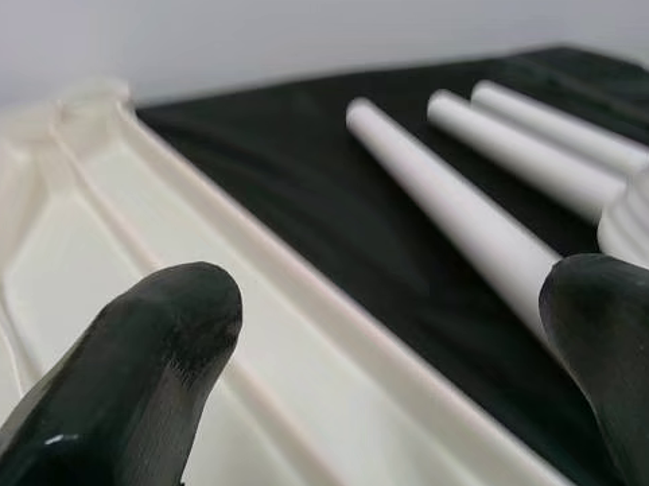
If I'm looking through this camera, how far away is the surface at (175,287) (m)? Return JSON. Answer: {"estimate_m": 0.086}
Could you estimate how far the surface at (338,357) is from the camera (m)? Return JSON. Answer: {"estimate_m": 0.219}
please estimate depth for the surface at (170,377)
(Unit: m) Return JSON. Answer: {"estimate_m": 0.071}
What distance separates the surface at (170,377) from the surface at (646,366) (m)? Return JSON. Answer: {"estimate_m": 0.062}
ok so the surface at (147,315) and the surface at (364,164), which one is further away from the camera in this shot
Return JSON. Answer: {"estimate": "surface at (364,164)"}
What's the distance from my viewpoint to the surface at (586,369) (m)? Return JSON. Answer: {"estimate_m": 0.087}
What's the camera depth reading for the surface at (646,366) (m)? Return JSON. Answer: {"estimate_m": 0.070}
